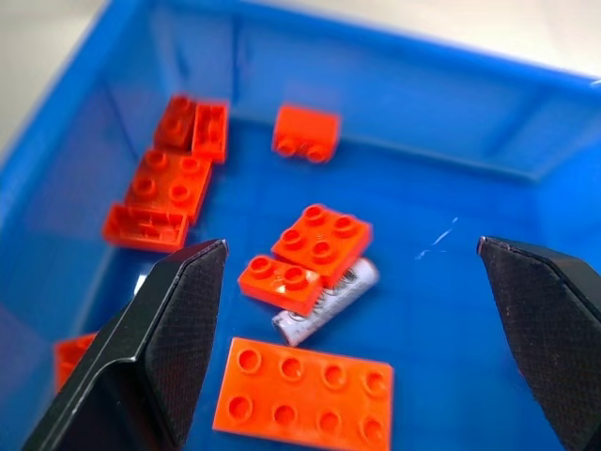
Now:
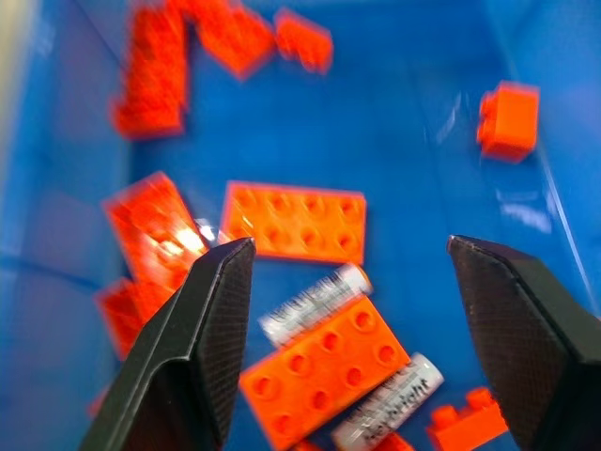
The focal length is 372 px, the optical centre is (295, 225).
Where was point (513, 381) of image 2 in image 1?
on the gripper
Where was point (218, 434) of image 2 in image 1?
on the gripper
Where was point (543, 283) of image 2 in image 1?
on the gripper
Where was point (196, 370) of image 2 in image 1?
on the gripper
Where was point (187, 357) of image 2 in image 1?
on the gripper
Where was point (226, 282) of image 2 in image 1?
on the gripper
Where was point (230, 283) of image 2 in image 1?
on the gripper
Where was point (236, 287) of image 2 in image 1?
on the gripper
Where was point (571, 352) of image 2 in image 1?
on the gripper
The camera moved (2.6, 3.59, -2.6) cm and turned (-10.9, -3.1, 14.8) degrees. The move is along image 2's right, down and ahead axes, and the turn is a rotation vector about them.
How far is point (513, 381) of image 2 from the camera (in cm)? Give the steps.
In image 1: it moves with the camera, so can't triangulate
Depth ≈ 7.2 cm
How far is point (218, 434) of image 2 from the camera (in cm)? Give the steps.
In image 1: it moves with the camera, so can't triangulate
Depth ≈ 6.8 cm
